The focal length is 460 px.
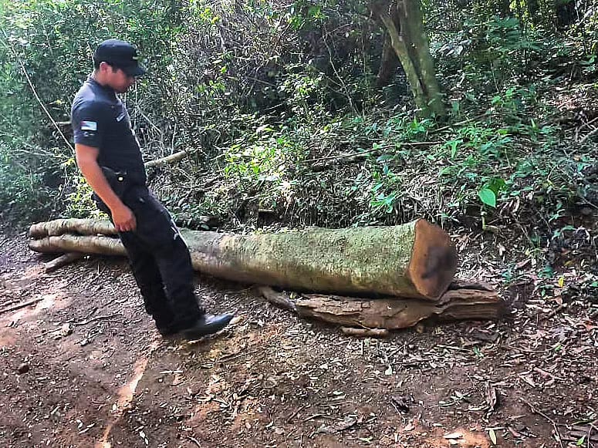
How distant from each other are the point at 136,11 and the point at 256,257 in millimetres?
5684

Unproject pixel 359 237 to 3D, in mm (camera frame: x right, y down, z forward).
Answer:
(427, 93, 3291)

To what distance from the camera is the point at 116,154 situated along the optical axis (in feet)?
10.4

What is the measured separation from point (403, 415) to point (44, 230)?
559 cm

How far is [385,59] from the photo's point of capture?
639cm

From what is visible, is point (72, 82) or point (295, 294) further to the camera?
point (72, 82)

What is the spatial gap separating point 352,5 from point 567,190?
3.84m

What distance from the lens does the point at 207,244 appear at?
4.29 m

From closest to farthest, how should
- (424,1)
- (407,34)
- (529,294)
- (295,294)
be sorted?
(529,294) < (295,294) < (407,34) < (424,1)

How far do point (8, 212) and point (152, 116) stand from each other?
285cm

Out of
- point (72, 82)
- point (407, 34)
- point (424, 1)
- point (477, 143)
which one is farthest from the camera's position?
point (72, 82)

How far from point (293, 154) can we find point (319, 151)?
0.99ft

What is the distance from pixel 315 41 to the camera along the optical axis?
682cm

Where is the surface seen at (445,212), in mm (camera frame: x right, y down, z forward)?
(1210, -96, 3830)

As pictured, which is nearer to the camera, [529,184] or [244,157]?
[529,184]

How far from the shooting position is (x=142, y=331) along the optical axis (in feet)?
12.6

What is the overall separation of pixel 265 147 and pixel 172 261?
8.97ft

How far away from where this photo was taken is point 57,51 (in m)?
7.78

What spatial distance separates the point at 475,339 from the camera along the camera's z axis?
2873 mm

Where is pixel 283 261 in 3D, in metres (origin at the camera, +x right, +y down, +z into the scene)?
(-0.12, 0.29, 3.61)

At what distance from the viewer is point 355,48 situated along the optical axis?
6770 mm

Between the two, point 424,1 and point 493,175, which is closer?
point 493,175

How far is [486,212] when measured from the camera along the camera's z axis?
12.0 ft
